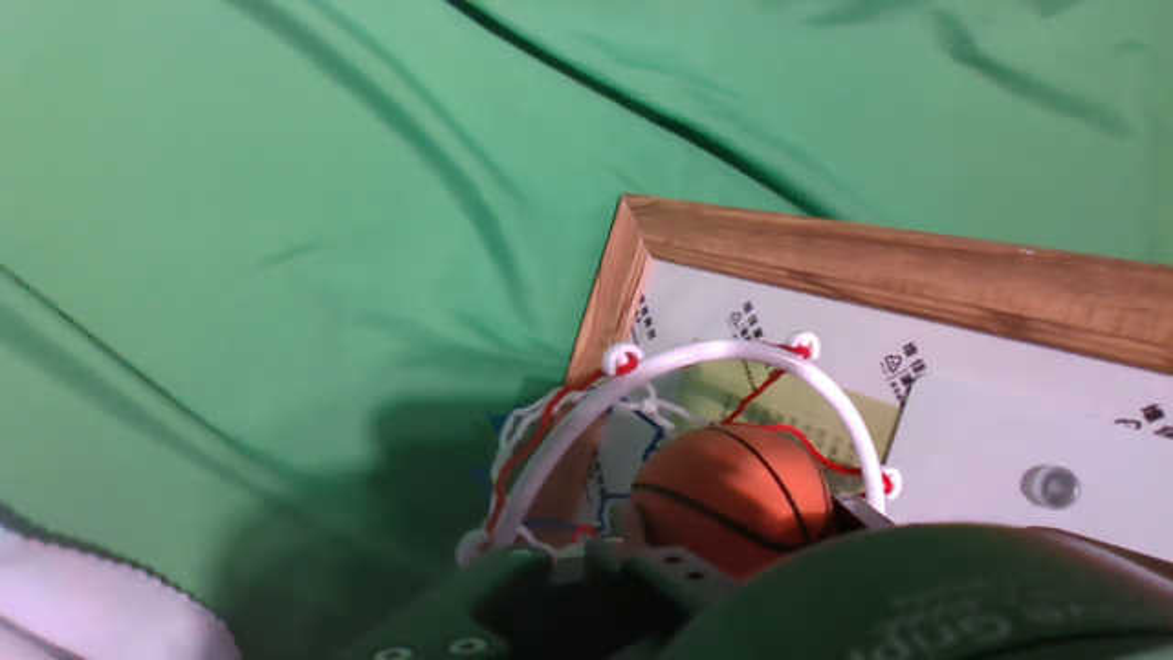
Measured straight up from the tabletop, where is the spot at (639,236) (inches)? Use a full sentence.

Relative to the tabletop, the height of the spot at (639,236) is 0.7 in.

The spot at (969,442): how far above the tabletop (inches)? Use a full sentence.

Relative to the tabletop, the height of the spot at (969,442) is 7.7 in.

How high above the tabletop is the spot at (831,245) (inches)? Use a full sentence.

The spot at (831,245) is 5.1 in above the tabletop.

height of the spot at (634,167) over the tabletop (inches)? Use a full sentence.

The spot at (634,167) is 0.0 in above the tabletop.

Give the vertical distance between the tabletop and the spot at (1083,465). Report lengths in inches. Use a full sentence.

Relative to the tabletop, the height of the spot at (1083,465) is 9.1 in.

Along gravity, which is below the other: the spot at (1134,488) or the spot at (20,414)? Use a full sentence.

The one that's lower is the spot at (20,414).

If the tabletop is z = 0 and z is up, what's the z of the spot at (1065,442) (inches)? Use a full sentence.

Relative to the tabletop, the height of the spot at (1065,442) is 8.8 in.

